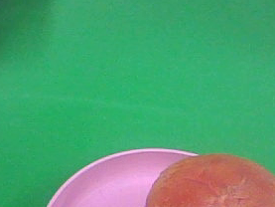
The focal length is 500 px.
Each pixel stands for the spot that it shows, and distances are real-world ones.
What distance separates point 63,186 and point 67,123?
0.11m

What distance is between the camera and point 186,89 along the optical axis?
1.816 feet

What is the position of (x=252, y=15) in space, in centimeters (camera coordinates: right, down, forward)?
(15.0, -11.5, 67.8)

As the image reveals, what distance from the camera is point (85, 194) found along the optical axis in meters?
0.41

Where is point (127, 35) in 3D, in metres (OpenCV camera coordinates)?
(-0.013, -0.083, 0.615)

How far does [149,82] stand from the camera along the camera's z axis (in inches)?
21.87

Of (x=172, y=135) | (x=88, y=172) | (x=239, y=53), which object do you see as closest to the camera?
(x=88, y=172)

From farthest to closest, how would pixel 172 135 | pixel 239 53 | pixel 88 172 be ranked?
pixel 239 53, pixel 172 135, pixel 88 172

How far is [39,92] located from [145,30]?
0.574 ft

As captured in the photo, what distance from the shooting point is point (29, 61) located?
0.56m

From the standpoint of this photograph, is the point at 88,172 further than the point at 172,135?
No

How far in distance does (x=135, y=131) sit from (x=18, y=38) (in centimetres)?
19.6

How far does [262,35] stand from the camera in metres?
0.65

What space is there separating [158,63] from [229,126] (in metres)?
0.12

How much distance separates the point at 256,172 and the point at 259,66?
11.06 inches

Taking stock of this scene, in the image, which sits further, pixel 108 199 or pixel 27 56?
pixel 27 56

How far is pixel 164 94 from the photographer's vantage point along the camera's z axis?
1.783ft

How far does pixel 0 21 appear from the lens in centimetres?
60.5

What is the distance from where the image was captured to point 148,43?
608 mm

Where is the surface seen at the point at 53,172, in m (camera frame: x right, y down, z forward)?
(-0.076, 0.063, 0.443)

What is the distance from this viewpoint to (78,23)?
24.48 inches

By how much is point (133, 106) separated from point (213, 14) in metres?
0.22
